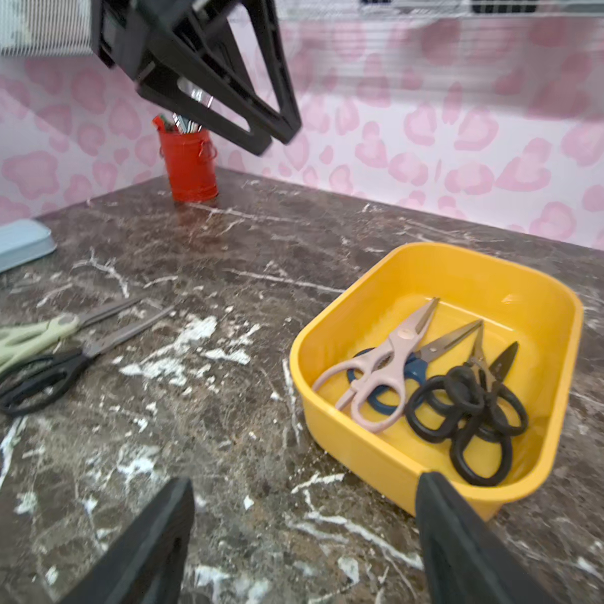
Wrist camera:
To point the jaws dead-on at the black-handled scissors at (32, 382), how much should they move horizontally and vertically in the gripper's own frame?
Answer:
You'd move 9.2in left and 4.0in down.
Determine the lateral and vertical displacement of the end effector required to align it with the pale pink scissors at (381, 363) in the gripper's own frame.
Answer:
Shift 2.8in right and 3.5in down.
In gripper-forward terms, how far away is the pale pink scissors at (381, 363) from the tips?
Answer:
About 7.2in along the axis.
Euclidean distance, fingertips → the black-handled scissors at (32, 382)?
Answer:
Roughly 12.1in.
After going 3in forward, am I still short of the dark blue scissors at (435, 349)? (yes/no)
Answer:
yes
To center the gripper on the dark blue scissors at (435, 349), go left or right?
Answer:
Right, judging by the image.
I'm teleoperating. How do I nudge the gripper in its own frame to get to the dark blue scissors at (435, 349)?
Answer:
Go 5.0in right, 3.6in down and 8.2in forward.
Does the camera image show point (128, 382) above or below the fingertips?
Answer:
Point (128, 382) appears above the fingertips in the camera image.
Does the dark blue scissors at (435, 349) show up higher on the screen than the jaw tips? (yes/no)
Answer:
Yes.
